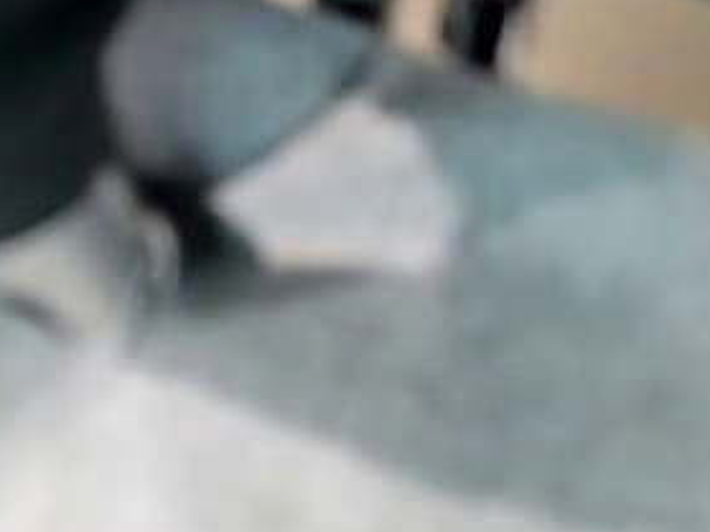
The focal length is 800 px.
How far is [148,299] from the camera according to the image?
103 mm

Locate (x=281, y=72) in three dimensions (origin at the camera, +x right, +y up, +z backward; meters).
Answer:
(-0.010, 0.026, -0.105)

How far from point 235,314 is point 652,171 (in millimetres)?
61

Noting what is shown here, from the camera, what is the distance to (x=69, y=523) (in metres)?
0.096

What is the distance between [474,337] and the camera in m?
0.108

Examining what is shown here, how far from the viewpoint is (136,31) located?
0.103m

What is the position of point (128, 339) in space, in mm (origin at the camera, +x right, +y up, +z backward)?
(-30, -10, -104)

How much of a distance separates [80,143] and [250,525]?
0.050 metres

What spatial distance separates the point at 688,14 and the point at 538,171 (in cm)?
21.0

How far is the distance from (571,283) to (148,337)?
0.186ft

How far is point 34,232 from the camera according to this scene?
0.263 ft

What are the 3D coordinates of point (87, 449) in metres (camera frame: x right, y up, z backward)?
(-0.033, -0.022, -0.099)

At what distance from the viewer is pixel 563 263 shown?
0.365 ft

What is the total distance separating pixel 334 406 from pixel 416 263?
0.022m

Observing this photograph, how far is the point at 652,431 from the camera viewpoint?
0.348 ft

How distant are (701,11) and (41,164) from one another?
27.2 centimetres

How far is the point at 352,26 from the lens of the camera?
11.0 centimetres

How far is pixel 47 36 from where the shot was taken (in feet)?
0.200
